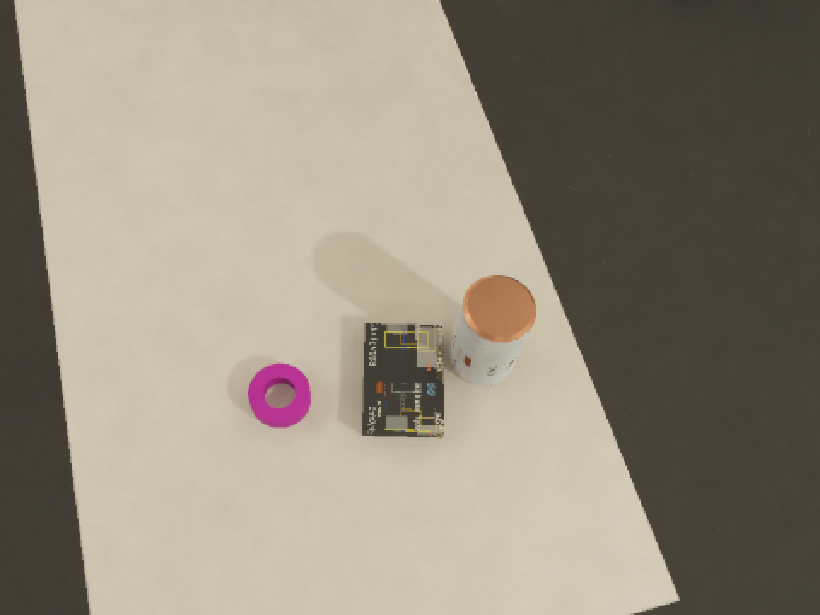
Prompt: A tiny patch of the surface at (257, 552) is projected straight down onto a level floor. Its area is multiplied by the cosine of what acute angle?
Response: 0°

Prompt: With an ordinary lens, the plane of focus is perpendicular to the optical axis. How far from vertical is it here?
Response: 65°

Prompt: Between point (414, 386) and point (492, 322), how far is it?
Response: 12cm

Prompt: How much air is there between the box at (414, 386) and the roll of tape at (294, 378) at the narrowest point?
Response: 5cm

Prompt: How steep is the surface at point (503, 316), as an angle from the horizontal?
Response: 0°

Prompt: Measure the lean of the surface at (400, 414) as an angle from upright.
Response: 90°

